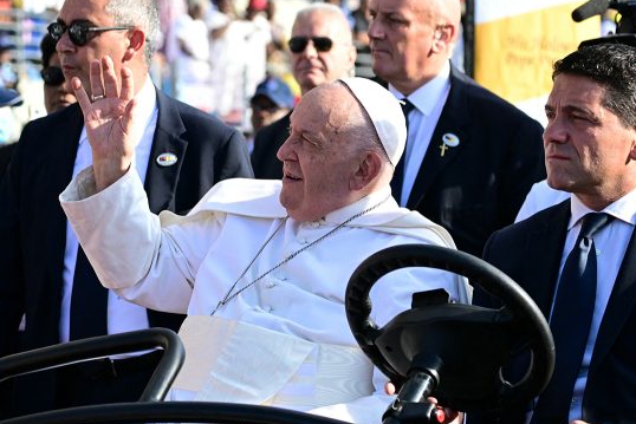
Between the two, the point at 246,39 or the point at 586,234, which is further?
the point at 246,39

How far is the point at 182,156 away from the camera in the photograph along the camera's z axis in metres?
5.17

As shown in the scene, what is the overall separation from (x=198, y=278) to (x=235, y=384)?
54 cm

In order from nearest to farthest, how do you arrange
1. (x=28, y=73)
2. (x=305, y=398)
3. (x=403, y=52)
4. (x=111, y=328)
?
(x=305, y=398) < (x=111, y=328) < (x=403, y=52) < (x=28, y=73)

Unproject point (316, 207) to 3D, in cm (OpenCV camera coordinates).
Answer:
(0, -1, 429)

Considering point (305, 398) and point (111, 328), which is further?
point (111, 328)

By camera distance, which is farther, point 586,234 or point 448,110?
point 448,110

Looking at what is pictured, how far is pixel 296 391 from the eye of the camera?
393 centimetres

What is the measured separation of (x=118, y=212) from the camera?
4314 mm

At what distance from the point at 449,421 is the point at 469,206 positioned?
2.18 meters

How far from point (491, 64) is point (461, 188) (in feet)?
3.73

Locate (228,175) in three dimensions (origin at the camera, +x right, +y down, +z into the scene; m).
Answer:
(-0.30, -0.12, 5.21)

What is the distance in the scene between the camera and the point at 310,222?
14.2ft

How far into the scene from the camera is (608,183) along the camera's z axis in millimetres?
4241

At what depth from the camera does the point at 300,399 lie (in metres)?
3.92

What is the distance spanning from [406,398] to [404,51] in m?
3.29

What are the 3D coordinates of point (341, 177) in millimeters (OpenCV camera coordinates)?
(62, -93, 4271)

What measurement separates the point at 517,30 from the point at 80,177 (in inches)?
104

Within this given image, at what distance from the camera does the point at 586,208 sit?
14.1 feet

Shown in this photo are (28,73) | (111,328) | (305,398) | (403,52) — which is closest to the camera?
(305,398)

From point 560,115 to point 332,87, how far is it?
63cm

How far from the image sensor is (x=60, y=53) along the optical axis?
5183mm

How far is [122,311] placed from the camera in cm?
500
